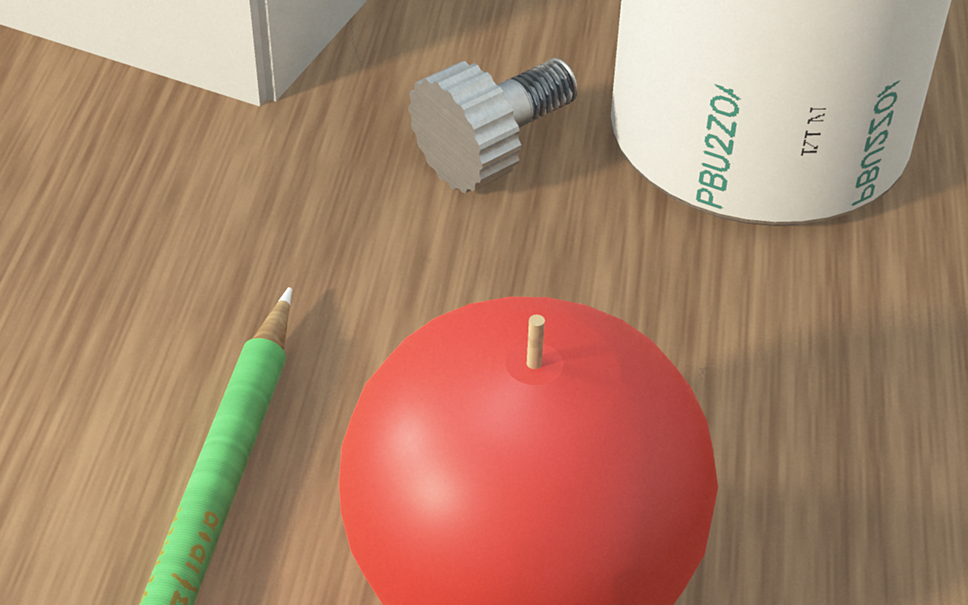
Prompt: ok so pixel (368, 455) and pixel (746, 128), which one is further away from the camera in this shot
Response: pixel (746, 128)

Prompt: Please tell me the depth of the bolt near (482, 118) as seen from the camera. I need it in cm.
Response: 37.1

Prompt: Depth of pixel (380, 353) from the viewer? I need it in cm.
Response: 35.2

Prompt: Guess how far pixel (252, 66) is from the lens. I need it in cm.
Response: 40.3

